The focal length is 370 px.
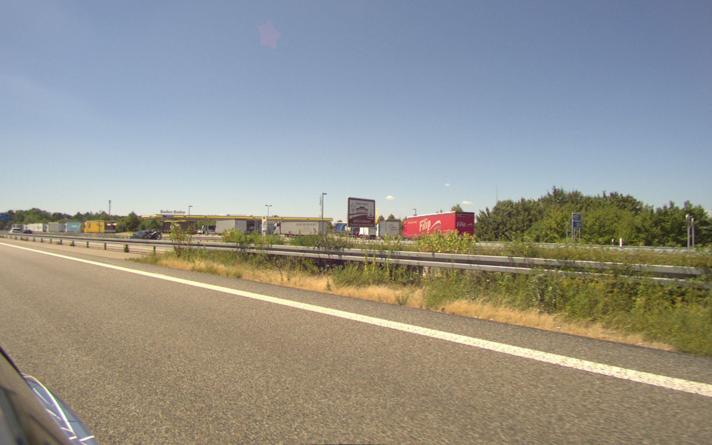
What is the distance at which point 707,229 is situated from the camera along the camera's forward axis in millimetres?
33847

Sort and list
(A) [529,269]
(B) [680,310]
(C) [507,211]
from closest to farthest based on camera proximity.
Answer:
(B) [680,310]
(A) [529,269]
(C) [507,211]

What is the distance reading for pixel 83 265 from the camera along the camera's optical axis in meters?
14.4

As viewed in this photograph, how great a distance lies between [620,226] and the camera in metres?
38.9

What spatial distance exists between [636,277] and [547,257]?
1304mm

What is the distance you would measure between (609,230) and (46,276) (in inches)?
1776

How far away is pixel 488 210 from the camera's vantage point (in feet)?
171

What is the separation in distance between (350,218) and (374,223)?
11.7 feet

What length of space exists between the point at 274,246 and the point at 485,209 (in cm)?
4552

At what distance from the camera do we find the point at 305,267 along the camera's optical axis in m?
11.2

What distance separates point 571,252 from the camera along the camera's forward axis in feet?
21.2

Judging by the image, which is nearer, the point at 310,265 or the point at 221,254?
the point at 310,265

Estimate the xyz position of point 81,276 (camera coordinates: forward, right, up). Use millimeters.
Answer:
(11273, -8193, -1622)

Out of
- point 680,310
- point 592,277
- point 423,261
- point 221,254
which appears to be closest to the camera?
point 680,310

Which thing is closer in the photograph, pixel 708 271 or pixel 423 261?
pixel 708 271

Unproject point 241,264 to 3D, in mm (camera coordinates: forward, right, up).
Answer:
(12634, -3718, -1430)

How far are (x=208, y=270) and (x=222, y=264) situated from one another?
2.94ft

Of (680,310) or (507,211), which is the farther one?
(507,211)

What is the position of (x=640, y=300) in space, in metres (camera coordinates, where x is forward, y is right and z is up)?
(5.75, 4.50, -1.20)

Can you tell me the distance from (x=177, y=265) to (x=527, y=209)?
44.5 metres

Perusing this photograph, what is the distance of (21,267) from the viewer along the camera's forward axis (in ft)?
46.1

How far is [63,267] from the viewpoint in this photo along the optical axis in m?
13.8

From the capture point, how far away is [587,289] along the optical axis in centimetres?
603
